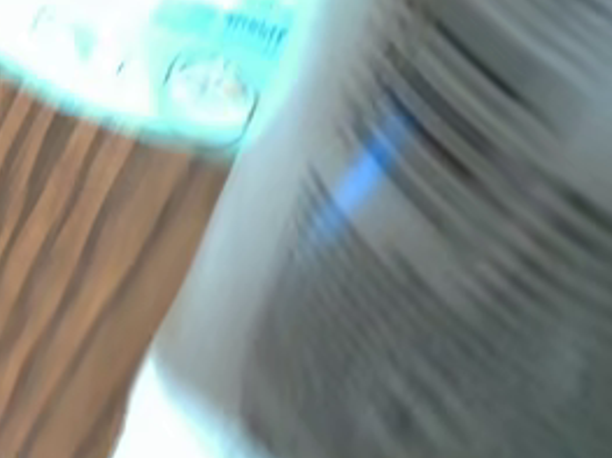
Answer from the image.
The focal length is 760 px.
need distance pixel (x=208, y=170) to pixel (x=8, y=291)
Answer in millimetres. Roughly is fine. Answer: Around 60 mm.
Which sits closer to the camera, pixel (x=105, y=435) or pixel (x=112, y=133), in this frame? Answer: Pixel (x=112, y=133).
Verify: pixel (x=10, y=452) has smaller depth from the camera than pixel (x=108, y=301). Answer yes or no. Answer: No.
